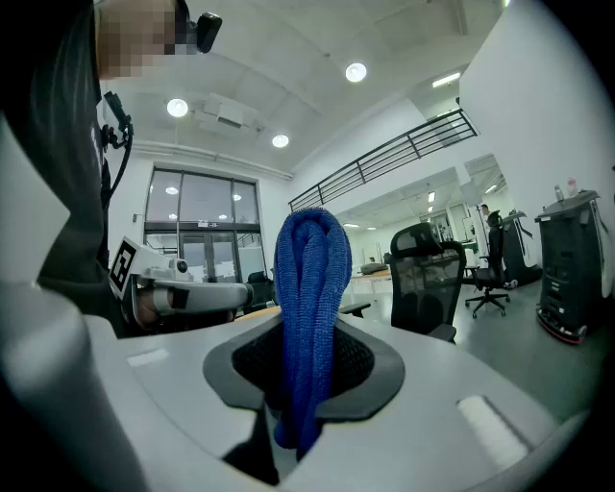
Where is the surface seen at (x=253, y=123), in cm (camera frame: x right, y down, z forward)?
(-161.4, -351.6, 353.0)

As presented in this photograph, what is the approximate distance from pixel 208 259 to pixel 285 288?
468.1cm

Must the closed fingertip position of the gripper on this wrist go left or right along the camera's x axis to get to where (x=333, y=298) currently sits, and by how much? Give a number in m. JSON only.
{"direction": "right", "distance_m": 0.023}

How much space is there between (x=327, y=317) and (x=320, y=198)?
4.995 m

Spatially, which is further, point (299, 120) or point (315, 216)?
point (299, 120)

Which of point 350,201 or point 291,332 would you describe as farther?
point 350,201

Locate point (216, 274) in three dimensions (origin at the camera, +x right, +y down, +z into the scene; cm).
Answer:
(-263.9, 100.4, 379.8)

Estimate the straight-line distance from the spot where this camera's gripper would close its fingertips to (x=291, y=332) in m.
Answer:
0.028

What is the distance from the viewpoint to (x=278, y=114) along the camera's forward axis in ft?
11.259

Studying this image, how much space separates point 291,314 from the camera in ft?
0.266

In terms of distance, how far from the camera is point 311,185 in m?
5.128

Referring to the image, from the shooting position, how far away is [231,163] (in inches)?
170.95

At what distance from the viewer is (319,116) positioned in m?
3.692

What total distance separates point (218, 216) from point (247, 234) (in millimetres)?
1134

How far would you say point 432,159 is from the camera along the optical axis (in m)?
2.369

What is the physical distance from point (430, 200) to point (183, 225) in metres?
7.760

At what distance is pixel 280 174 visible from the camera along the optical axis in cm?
558.4

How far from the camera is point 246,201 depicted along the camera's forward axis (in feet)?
16.574

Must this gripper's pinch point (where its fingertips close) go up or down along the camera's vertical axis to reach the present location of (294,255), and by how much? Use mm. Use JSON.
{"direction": "up", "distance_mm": 43}

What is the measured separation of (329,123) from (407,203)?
12.245 ft

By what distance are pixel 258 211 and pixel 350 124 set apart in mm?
4381

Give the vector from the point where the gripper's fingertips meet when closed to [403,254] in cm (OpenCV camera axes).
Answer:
(61.1, 3.5, 70.6)

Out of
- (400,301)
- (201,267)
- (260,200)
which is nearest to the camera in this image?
(400,301)

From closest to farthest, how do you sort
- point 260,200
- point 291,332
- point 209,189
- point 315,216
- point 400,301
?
point 291,332 → point 315,216 → point 400,301 → point 209,189 → point 260,200

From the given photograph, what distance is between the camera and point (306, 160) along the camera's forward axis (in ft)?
17.148

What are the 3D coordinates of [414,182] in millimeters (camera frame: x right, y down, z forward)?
(2474, -1333, 2755)
